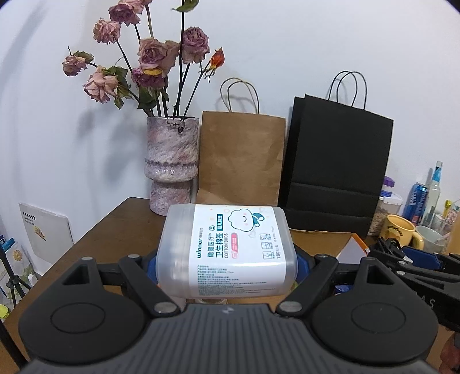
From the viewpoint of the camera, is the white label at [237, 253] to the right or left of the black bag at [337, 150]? Left.
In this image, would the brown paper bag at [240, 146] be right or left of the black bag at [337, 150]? Left.
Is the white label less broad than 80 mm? Yes.
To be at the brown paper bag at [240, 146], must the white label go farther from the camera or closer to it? Farther.
